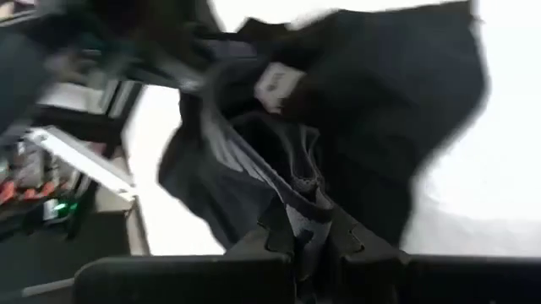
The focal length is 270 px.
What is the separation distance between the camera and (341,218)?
0.077 meters

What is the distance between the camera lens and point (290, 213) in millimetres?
80

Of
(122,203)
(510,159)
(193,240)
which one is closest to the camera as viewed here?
(510,159)

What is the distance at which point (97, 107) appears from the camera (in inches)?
15.83

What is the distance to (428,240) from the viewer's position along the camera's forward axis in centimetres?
13.4

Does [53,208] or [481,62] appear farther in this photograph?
[53,208]

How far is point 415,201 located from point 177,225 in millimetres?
234

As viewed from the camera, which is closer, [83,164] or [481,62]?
[481,62]

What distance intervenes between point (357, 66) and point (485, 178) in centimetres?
8.2

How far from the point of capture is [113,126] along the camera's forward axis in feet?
1.322

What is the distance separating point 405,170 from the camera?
142mm

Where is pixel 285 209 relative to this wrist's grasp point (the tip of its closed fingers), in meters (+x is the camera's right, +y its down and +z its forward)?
(-0.006, -0.001, -0.026)

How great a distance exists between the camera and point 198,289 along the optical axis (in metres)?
0.036

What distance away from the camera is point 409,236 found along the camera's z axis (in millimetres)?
140

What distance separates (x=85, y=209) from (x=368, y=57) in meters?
0.543

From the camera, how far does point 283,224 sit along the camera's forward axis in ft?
0.239

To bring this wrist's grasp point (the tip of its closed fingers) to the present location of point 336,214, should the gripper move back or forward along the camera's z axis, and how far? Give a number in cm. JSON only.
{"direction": "back", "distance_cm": 2.9}

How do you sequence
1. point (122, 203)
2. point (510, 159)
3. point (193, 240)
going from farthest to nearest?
point (122, 203), point (193, 240), point (510, 159)

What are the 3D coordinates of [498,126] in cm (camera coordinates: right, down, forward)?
(10.1, -1.2, 12.0)

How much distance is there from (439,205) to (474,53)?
0.074 m

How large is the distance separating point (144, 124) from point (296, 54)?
0.903 ft

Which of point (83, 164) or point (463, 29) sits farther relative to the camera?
point (83, 164)

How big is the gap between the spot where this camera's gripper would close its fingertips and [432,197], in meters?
0.074

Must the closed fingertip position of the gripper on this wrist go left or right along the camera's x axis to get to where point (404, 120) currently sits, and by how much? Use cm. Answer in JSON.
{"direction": "right", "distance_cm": 5.8}

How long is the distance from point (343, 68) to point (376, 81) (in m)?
0.020

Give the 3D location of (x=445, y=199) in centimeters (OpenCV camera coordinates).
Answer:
(8.4, 2.2, 13.1)

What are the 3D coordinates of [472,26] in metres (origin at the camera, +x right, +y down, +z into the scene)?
(0.096, -0.061, 0.130)
